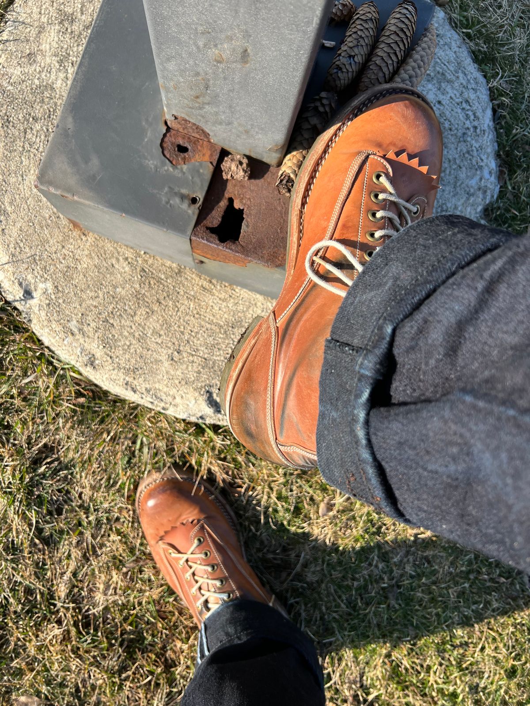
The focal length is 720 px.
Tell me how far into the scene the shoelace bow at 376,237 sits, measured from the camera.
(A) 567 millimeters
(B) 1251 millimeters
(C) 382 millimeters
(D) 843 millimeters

(A)

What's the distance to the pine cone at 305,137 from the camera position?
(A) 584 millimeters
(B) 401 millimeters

(A)

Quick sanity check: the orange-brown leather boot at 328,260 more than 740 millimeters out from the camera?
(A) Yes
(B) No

(B)

